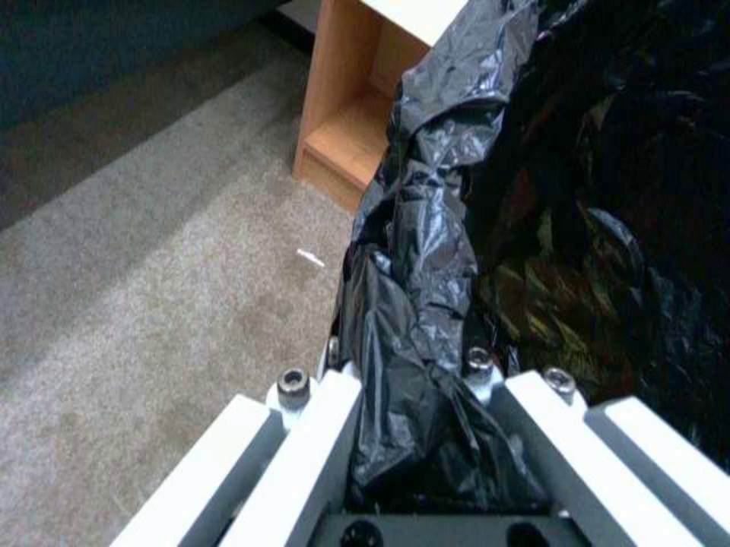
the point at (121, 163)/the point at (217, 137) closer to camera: point at (121, 163)
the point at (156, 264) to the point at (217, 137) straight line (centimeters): 26.2
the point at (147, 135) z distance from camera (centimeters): 65.1
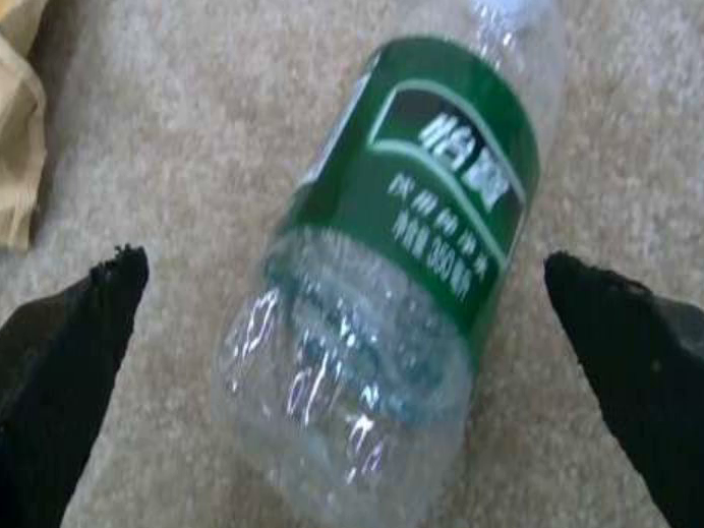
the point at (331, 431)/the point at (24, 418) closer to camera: point at (24, 418)
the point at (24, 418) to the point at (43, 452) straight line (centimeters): 0.7
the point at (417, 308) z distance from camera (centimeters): 10.8
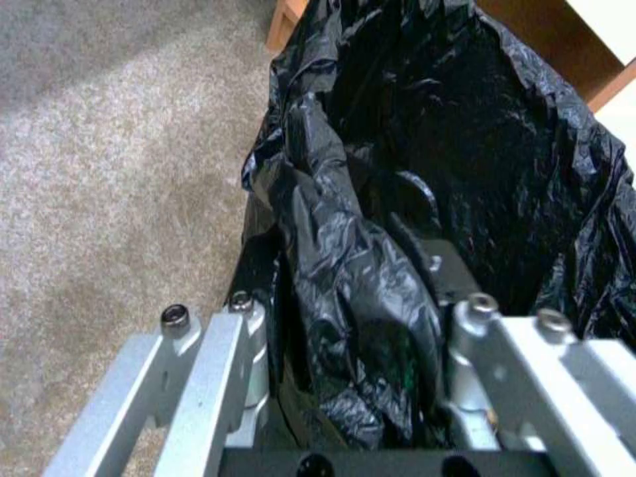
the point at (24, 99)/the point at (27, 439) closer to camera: point at (27, 439)
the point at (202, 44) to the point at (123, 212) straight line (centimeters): 23.9
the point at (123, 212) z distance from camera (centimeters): 33.4
